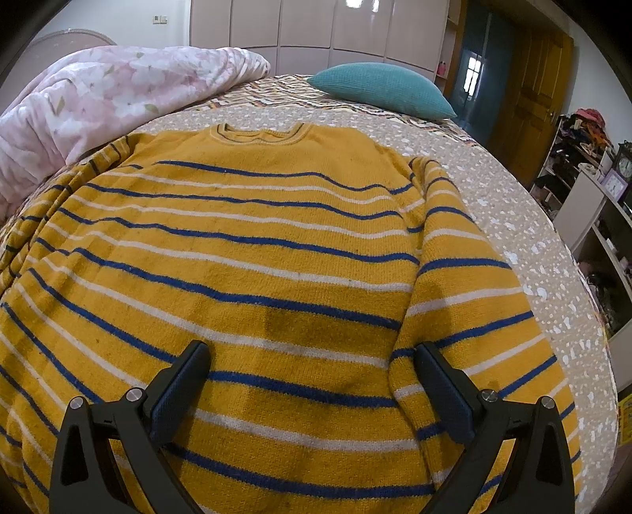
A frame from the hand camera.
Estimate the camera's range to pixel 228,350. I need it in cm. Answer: approximately 10.5 cm
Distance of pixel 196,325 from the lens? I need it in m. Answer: approximately 0.111 m
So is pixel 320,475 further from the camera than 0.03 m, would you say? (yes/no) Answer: yes
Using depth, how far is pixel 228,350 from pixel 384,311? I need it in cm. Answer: approximately 8.0 cm
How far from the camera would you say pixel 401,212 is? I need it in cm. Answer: approximately 17.6 cm
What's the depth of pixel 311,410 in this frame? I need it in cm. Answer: approximately 8.9 cm
